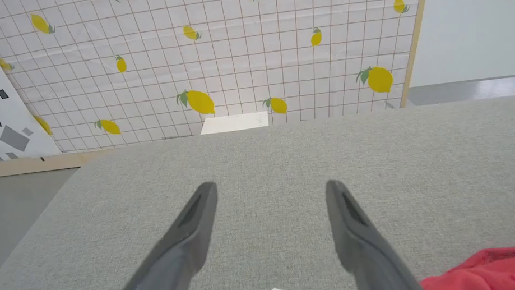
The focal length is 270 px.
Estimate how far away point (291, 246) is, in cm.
23.7
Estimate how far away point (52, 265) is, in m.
0.271
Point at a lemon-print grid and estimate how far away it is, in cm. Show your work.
Position in the image: (216, 63)
Endpoints: (11, 65), (410, 65)
Span in pixels = 410 - 11 = 399 px
True span ≈ 123.8 cm
Depth = focal length · true span / span in pixels = 270 · 123.8 / 399 = 83.8 cm
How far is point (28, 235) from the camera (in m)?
0.334
